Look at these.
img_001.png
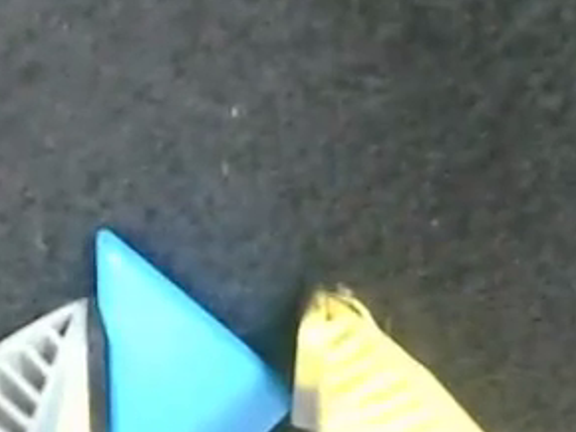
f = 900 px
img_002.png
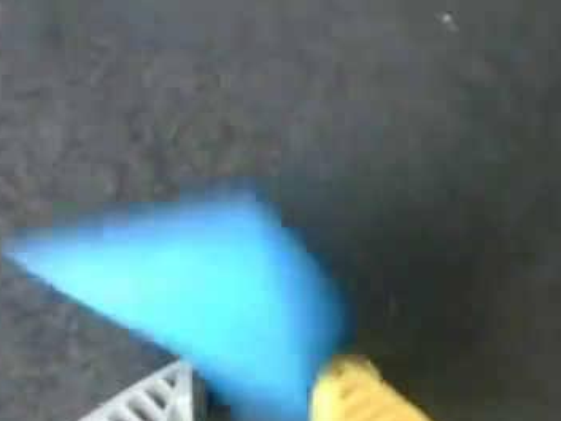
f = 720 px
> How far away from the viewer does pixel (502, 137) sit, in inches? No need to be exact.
4 inches.
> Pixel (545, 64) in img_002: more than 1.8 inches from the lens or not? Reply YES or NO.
YES.
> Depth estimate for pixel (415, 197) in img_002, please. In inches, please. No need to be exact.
4 inches.
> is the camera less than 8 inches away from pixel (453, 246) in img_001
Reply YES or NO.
YES.
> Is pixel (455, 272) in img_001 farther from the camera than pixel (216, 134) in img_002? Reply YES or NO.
YES.
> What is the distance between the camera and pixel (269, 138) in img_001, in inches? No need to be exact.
4 inches.
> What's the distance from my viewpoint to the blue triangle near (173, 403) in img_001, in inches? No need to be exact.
4 inches.
